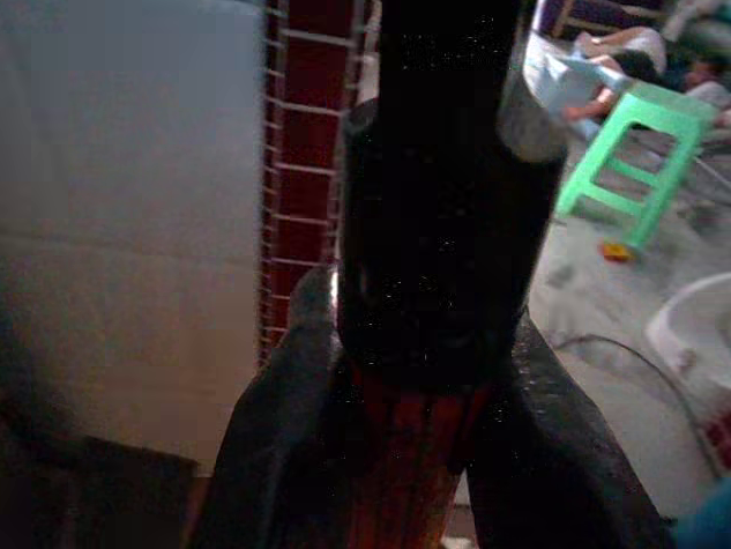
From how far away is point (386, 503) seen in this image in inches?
3.10

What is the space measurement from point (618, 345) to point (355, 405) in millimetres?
1243

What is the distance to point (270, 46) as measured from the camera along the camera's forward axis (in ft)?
1.023

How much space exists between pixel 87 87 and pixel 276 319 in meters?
0.256

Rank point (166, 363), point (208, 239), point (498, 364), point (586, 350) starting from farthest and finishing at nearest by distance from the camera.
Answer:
point (586, 350) > point (166, 363) > point (208, 239) > point (498, 364)

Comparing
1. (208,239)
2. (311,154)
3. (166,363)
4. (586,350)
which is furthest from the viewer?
(586,350)

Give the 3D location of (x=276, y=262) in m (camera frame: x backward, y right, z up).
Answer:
(-0.434, -0.081, 0.010)

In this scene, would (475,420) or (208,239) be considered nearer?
(475,420)

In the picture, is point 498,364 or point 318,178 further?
point 318,178

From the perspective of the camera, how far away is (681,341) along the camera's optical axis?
1072mm

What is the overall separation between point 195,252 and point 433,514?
0.411 m

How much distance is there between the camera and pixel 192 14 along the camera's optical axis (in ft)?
1.021

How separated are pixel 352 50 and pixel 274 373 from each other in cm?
29.4

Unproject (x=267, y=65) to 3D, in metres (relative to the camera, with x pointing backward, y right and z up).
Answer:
(-0.321, -0.067, 0.142)

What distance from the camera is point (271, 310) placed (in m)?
0.478

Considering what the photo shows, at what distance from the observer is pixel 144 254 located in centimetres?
45.7

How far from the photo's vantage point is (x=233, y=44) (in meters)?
0.322

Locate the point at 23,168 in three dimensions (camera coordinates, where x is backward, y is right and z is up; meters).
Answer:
(-0.399, -0.288, 0.089)

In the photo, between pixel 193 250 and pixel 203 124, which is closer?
pixel 203 124

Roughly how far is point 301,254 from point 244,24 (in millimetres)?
188

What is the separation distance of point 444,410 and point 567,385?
0.017 metres

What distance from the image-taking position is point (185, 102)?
35.1 cm

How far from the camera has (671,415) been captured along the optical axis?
1004mm
